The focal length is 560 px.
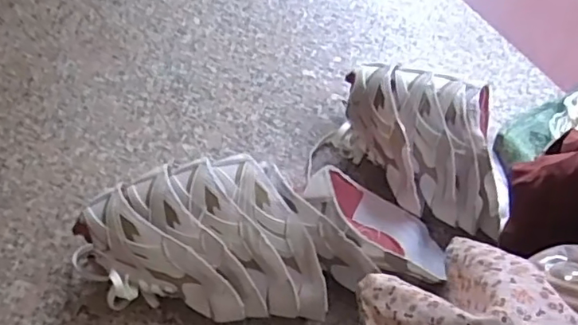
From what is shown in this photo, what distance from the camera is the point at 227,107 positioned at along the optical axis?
0.900 meters

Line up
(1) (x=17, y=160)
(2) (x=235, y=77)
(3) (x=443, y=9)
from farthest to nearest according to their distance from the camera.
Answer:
(3) (x=443, y=9) > (2) (x=235, y=77) > (1) (x=17, y=160)

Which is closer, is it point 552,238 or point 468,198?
point 552,238

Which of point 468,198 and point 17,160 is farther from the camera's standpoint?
point 17,160

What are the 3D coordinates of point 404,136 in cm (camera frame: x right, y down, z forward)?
(15.6, -3.5, 76.5)

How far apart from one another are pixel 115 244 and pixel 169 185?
9.1 centimetres

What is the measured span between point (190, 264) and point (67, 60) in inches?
19.22

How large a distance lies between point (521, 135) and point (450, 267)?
544 millimetres

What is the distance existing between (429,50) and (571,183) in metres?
0.521

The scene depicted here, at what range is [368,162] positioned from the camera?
838 mm

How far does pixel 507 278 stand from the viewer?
0.329 metres

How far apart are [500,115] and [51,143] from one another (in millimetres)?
710

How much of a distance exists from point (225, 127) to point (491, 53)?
1.624ft

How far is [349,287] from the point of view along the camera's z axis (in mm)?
713

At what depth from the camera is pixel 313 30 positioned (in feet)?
3.309

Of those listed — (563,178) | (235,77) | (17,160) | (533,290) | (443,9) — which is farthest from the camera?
(443,9)

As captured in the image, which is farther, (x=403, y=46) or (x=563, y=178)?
(x=403, y=46)

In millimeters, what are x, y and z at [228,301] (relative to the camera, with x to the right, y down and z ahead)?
(-71, 163, 661)

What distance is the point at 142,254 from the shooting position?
0.647 m

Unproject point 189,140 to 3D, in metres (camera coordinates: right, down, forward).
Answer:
(-0.152, -0.033, 0.864)

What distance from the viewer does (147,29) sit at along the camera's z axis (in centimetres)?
99.7

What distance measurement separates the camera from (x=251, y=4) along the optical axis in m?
1.041

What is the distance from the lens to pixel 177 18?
1.006 meters
